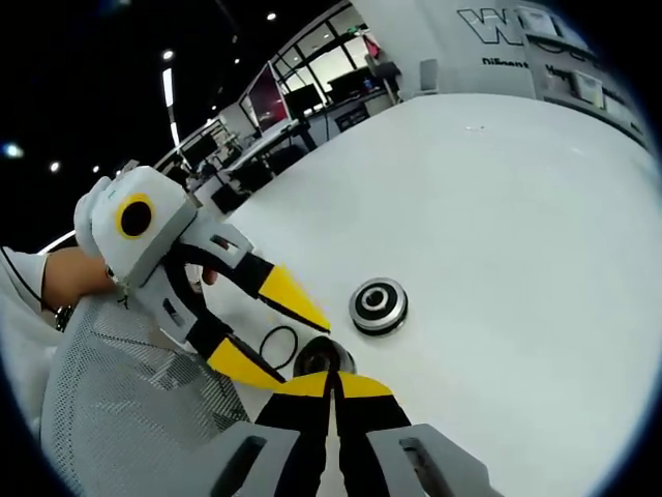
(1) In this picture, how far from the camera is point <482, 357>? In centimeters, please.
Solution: approximately 11 cm
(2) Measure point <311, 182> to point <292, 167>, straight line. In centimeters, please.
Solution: approximately 22 cm
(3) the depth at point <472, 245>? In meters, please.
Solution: approximately 0.16 m
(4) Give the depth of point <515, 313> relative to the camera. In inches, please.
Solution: approximately 4 in
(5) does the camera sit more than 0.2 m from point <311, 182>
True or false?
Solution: true
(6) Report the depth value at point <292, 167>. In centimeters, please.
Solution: approximately 58 cm
